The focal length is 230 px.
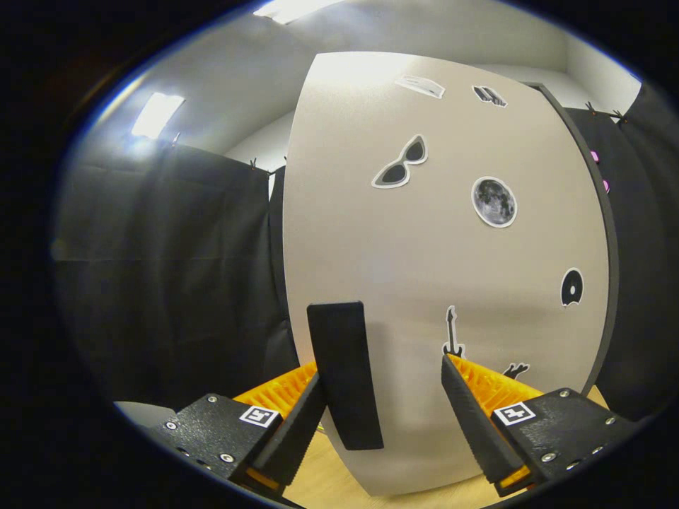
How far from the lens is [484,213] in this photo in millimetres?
135

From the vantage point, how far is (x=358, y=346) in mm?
120

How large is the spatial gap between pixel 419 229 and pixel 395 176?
4.9 centimetres

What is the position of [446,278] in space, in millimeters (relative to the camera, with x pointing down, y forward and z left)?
(18, 139, -69)

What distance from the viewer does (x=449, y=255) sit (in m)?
0.140

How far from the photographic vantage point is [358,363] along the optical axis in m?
0.119

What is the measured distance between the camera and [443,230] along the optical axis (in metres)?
0.143

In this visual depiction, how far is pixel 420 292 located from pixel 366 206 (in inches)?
3.08

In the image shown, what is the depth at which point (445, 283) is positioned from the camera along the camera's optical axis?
0.139 metres

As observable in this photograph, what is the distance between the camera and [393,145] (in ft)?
0.523

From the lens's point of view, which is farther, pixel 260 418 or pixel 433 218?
pixel 433 218

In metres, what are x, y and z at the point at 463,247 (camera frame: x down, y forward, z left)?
(-0.006, 0.137, -0.081)

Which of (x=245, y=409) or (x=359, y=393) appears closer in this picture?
(x=245, y=409)

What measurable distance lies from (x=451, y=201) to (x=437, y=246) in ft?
0.127

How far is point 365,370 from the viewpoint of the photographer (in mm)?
118

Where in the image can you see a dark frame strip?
[613,283]

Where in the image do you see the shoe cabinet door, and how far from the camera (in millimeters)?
(440, 247), 142 millimeters
